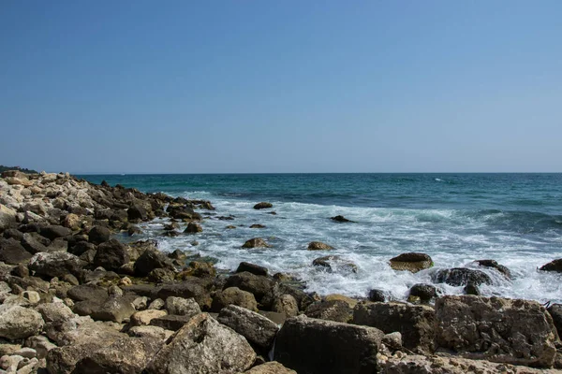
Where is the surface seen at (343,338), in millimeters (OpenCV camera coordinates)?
(518, 1265, 3592)

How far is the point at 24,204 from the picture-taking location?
15492mm

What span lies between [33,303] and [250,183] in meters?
56.4

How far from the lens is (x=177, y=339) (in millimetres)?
3461

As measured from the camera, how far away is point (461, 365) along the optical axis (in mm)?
3020

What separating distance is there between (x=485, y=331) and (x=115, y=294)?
572 cm

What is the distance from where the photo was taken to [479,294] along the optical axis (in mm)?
7977

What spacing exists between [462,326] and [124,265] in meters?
7.72

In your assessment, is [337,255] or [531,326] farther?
[337,255]

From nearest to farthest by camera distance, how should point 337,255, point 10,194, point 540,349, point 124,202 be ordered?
point 540,349 < point 337,255 < point 10,194 < point 124,202

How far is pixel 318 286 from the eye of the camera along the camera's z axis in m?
8.66

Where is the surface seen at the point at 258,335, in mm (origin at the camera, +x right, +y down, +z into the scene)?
(-223, 1445, 4207)

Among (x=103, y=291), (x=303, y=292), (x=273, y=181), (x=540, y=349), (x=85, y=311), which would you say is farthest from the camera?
(x=273, y=181)

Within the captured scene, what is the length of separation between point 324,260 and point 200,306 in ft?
13.9

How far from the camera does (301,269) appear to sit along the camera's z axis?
10016mm

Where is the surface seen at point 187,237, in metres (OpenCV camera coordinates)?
(-3.16, 1.70, 14.67)

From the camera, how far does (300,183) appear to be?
61781mm

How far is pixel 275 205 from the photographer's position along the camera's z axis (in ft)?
92.2

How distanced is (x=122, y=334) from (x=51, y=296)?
2.46 meters

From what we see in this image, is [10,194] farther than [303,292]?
Yes

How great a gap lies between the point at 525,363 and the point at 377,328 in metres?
1.18

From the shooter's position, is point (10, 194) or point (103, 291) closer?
point (103, 291)

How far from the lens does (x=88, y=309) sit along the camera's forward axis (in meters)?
5.80
